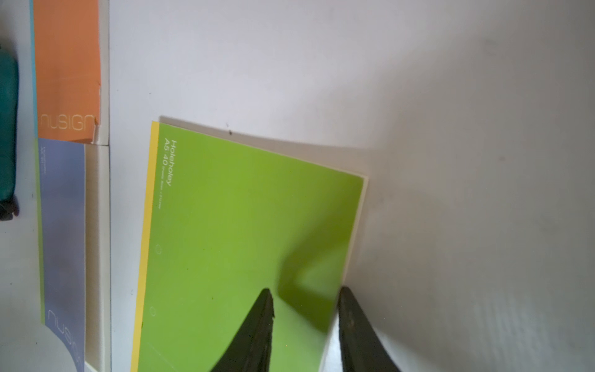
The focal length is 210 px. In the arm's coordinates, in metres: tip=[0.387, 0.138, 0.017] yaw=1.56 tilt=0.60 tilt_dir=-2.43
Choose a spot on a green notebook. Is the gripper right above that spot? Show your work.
Green notebook: pixel (251, 214)
Spot straight below the gripper: (308, 292)
Error right in the picture ≈ -0.033 m
Error up in the picture ≈ 0.035 m
Picture right, in the arm's axes = (cos(yaw), sin(yaw)) = (cos(1.56), sin(1.56)) = (0.011, 1.000)
Picture up, in the arm's axes = (-sin(yaw), cos(yaw)) = (-1.000, 0.011)
Move = error right × picture right + error up × picture up = -0.033 × (0.011, 1.000) + 0.035 × (-1.000, 0.011) = (-0.035, -0.033) m
New position = tip + move = (0.387, 0.138) + (-0.035, -0.033) = (0.352, 0.105) m
Length of the move = √((-0.035)² + (-0.033)²) = 0.048 m
Lined up (within 0.02 m)? 0.048 ≥ 0.02, so no
